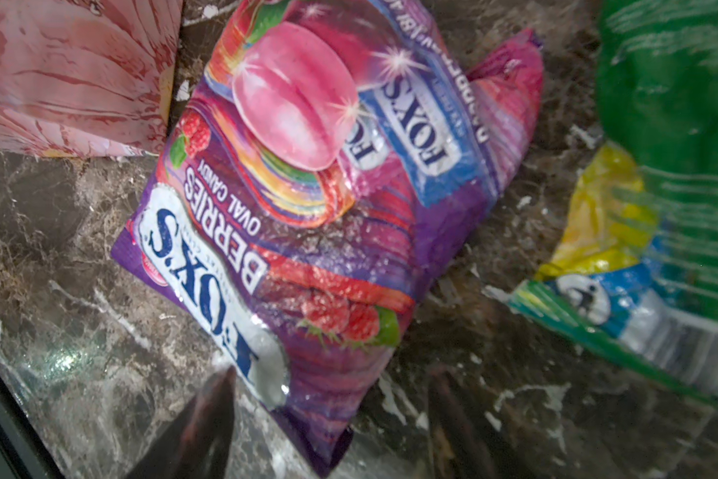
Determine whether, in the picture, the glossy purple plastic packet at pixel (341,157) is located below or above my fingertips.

above

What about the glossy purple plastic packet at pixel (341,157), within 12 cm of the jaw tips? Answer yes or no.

yes

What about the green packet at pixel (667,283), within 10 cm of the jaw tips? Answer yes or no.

yes

